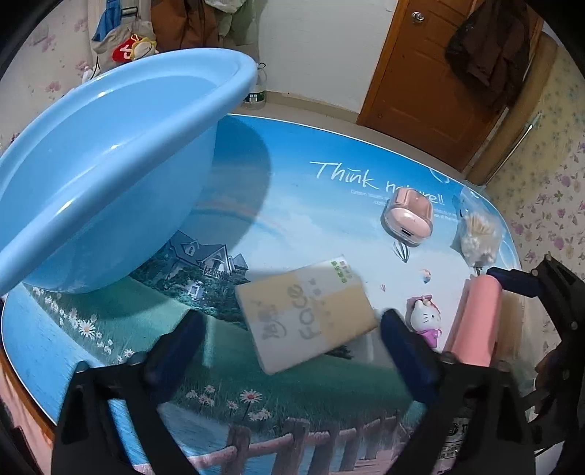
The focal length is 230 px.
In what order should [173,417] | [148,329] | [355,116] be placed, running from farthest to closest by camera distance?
[355,116] → [148,329] → [173,417]

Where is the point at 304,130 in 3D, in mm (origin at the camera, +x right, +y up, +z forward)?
(14, 136, 236)

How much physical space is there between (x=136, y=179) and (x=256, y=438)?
130 mm

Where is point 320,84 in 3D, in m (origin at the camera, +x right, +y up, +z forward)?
(0.182, 1.058, 1.175)

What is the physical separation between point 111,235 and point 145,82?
203 mm

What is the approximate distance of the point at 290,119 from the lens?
1.241 m

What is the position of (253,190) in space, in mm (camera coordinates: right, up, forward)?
(-31, 45, 174)

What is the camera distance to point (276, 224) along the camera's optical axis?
161 millimetres

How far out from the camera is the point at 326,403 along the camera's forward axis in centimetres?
10.3

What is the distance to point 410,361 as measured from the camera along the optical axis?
0.243 ft

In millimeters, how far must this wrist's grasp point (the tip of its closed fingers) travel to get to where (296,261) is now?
31

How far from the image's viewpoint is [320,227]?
0.165 m

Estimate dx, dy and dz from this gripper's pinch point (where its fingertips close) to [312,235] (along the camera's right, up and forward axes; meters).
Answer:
(0.014, 0.044, 0.029)

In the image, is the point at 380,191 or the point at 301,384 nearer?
the point at 301,384

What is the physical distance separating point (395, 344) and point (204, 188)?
17.1cm

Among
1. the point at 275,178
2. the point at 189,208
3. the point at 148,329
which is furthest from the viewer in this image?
the point at 275,178

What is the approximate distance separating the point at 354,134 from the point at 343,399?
4.743 feet

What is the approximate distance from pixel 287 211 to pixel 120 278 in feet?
0.419

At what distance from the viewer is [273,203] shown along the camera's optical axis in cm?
17.0

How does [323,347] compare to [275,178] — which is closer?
[323,347]

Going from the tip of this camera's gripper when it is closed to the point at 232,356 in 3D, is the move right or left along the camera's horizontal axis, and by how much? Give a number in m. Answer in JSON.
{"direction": "left", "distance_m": 0.033}

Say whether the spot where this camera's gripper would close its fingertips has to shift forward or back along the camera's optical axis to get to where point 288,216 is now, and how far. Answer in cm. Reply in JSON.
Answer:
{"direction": "forward", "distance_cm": 3.5}

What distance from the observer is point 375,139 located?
127.0cm

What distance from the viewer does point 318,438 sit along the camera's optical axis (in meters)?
0.091

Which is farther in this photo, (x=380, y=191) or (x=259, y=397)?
(x=380, y=191)

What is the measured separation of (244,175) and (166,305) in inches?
4.77

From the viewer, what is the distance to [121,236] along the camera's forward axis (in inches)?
3.03
